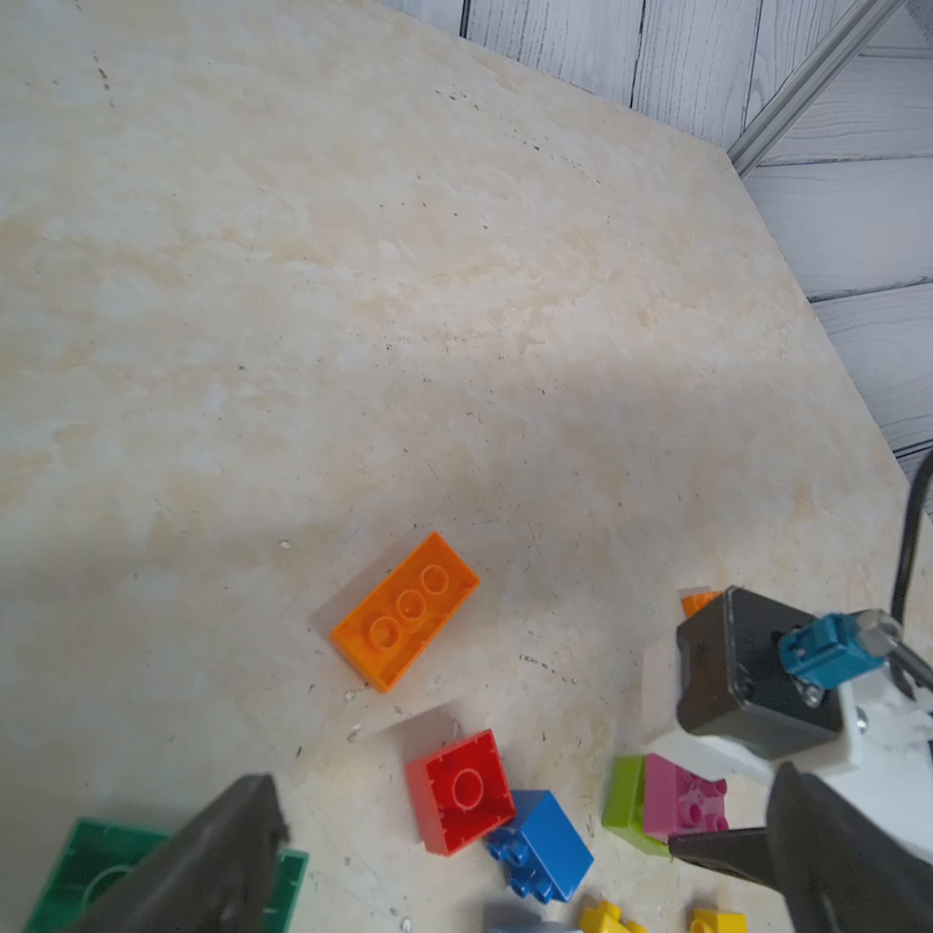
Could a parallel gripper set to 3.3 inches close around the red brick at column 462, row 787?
yes
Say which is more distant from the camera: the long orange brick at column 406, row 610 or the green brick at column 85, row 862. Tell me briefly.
The long orange brick.
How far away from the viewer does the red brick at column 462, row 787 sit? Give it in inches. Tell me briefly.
About 7.8 inches.
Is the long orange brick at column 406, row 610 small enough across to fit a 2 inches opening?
yes
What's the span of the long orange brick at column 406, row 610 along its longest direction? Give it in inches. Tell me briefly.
Looks like 2.5 inches.
